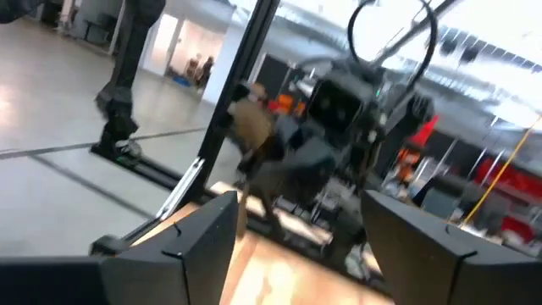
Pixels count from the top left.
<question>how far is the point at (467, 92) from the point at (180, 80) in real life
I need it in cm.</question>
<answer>496.0 cm</answer>
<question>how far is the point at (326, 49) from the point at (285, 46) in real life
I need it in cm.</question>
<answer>70.9 cm</answer>
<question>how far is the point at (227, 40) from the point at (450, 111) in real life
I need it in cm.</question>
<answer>406.7 cm</answer>
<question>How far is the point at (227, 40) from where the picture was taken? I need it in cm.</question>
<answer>518.1 cm</answer>
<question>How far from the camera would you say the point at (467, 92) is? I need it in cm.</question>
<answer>418.6 cm</answer>
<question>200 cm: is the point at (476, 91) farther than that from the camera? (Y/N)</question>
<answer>Y</answer>
